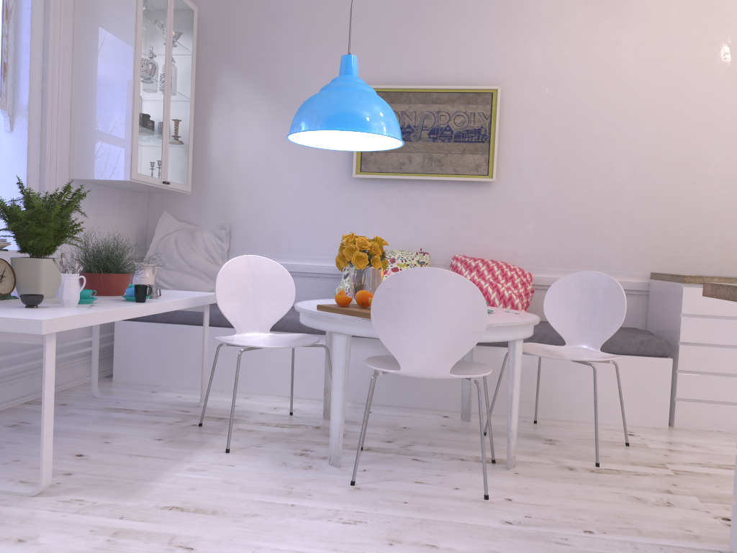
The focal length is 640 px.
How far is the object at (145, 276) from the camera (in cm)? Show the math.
Edges: (132, 277), (155, 277)
Actual span ~ 12.5 cm
Apparent span = 155 - 132 = 23 px
Depth = focal length * actual span / apparent span = 640 * 12.5 / 23 = 347.8 cm
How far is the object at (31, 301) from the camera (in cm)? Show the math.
Edges: (20, 299), (43, 299)
Actual span ~ 8.8 cm
Apparent span = 43 - 20 = 23 px
Depth = focal length * actual span / apparent span = 640 * 8.8 / 23 = 244.9 cm
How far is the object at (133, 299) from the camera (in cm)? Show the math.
Edges: (121, 297), (150, 299)
Actual span ~ 12.9 cm
Apparent span = sqrt((150 - 121)**2 + (299 - 297)**2) = 29 px
Depth = focal length * actual span / apparent span = 640 * 12.9 / 29 = 284.7 cm
